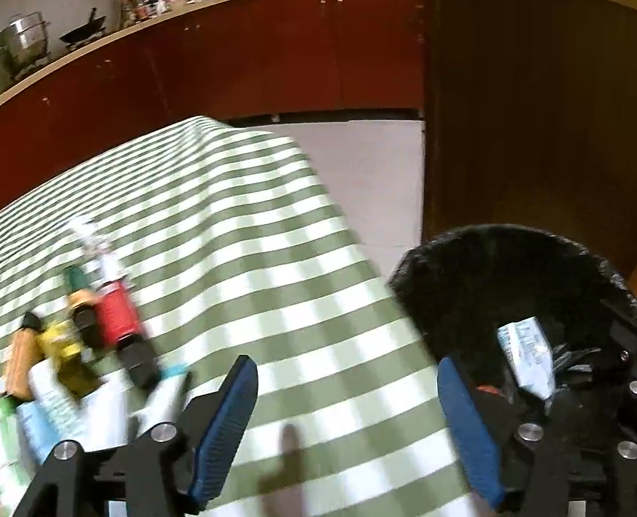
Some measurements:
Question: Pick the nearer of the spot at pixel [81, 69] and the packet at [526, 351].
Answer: packet at [526, 351]

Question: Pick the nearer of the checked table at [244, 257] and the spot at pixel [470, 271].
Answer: checked table at [244, 257]

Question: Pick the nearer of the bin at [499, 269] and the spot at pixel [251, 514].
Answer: spot at pixel [251, 514]

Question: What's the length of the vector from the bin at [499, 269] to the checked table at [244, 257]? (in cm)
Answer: 21.7

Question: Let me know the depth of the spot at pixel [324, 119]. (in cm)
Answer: 179.2

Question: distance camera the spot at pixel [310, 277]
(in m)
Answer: 0.191

